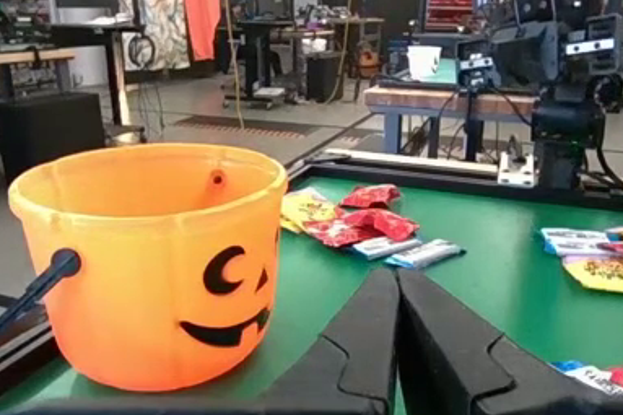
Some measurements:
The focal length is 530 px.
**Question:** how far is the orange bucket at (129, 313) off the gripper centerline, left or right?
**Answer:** Just about 5.4 inches to the left.

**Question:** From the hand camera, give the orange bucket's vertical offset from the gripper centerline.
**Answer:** The orange bucket is 4.2 inches down.

